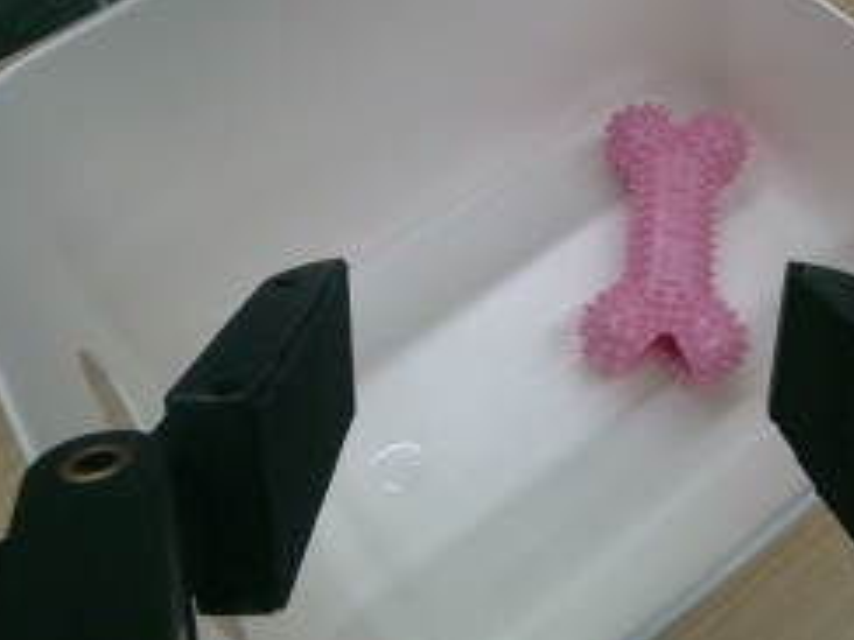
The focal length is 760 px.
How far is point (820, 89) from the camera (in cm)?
27.7
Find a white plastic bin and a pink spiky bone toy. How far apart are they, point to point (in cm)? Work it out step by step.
White plastic bin: pixel (47, 117), depth ≈ 18.4 cm
Pink spiky bone toy: pixel (666, 250), depth ≈ 27.4 cm
Difference in the image plane ≈ 17.4 cm
Depth difference = 27.4 - 18.4 = 9.0 cm
Distance = √(difference in the image plane² + depth difference²) = √(17.4² + 9.0²) = 19.6 cm
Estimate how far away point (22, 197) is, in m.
0.186
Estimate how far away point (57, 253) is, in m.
0.200
